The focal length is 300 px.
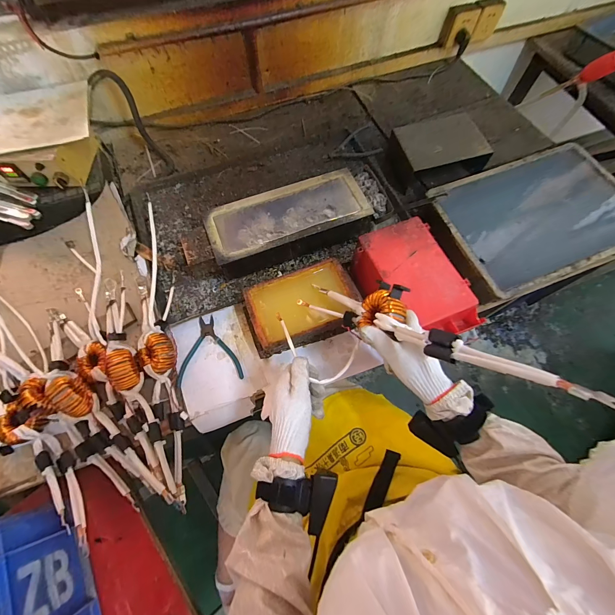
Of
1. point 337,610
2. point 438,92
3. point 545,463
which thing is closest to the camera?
point 337,610

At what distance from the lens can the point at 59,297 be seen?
683mm

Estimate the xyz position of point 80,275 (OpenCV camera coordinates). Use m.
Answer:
(-0.536, -0.075, 0.702)

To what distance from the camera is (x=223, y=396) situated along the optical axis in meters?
0.573

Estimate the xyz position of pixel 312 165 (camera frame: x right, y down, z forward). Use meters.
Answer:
(0.013, -0.378, 0.794)

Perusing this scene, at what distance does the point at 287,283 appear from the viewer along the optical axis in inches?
23.49

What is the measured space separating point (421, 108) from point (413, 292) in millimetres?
754

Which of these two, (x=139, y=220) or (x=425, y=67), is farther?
(x=425, y=67)

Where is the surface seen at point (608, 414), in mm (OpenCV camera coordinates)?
(1334, 476, 1322)

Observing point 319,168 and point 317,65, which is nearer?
point 319,168

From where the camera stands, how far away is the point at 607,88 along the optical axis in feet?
3.273

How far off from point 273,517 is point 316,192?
58.5 centimetres

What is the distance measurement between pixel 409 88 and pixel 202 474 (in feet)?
4.797

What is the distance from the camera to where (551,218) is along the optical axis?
0.894 m

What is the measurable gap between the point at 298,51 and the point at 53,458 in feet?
3.675

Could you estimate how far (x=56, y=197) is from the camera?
70.6cm

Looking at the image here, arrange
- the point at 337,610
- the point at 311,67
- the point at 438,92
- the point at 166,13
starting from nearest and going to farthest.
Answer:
1. the point at 337,610
2. the point at 166,13
3. the point at 311,67
4. the point at 438,92

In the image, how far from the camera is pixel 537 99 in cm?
114.6

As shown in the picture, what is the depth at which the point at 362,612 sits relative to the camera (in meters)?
0.212

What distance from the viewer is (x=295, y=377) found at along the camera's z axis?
1.426ft

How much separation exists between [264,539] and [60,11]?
106.5cm

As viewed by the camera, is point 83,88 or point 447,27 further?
point 447,27

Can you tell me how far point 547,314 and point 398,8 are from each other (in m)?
1.529
